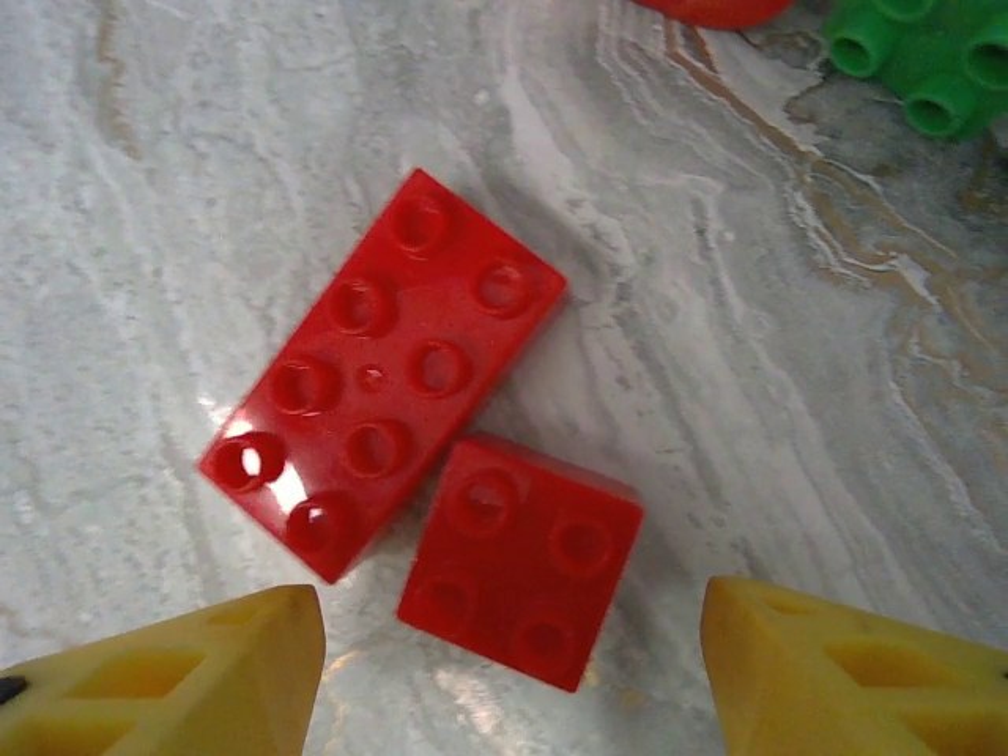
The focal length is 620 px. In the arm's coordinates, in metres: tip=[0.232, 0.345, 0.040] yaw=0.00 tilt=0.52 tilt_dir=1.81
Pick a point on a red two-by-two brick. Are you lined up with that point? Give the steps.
Red two-by-two brick: pixel (520, 561)
Where the gripper would land: (515, 606)
Offset right in the image ≈ 0.001 m
Offset up in the image ≈ 0.007 m
Image right, in the arm's axes = (cos(yaw), sin(yaw)) = (cos(0.00), sin(0.00)) = (1.000, 0.000)
Image up, in the arm's axes = (-sin(yaw), cos(yaw)) = (0.000, 1.000)
Move = offset right × image right + offset up × image up = 0.001 × (1.000, 0.000) + 0.007 × (0.000, 1.000) = (0.001, 0.007) m
Goal = tip + move = (0.232, 0.345) + (0.001, 0.007) = (0.233, 0.352) m
Length of the move = √(0.001² + 0.007²) = 0.007 m
Lined up (within 0.02 m)? 0.007 < 0.02, so yes
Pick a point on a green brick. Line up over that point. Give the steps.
Green brick: pixel (930, 54)
Where the gripper would land: (515, 606)
Offset right in the image ≈ 0.065 m
Offset up in the image ≈ 0.083 m
Image right, in the arm's axes = (cos(yaw), sin(yaw)) = (cos(0.00), sin(0.00)) = (1.000, 0.000)
Image up, in the arm's axes = (-sin(yaw), cos(yaw)) = (0.000, 1.000)
Move = offset right × image right + offset up × image up = 0.065 × (1.000, 0.000) + 0.083 × (0.000, 1.000) = (0.065, 0.083) m
Goal = tip + move = (0.232, 0.345) + (0.065, 0.083) = (0.297, 0.428) m
Length of the move = √(0.065² + 0.083²) = 0.105 m
Lined up before moving (within 0.02 m)? 0.105 ≥ 0.02, so no
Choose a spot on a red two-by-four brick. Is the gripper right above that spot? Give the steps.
Red two-by-four brick: pixel (381, 370)
Where the gripper would land: (515, 606)
Offset right in the image ≈ -0.021 m
Offset up in the image ≈ 0.038 m
Image right, in the arm's axes = (cos(yaw), sin(yaw)) = (cos(0.00), sin(0.00)) = (1.000, 0.000)
Image up, in the arm's axes = (-sin(yaw), cos(yaw)) = (0.000, 1.000)
Move = offset right × image right + offset up × image up = -0.021 × (1.000, 0.000) + 0.038 × (0.000, 1.000) = (-0.021, 0.038) m
Goal = tip + move = (0.232, 0.345) + (-0.021, 0.038) = (0.211, 0.383) m
Length of the move = √((-0.021)² + 0.038²) = 0.043 m
Lined up (within 0.02 m)? 0.043 ≥ 0.02, so no
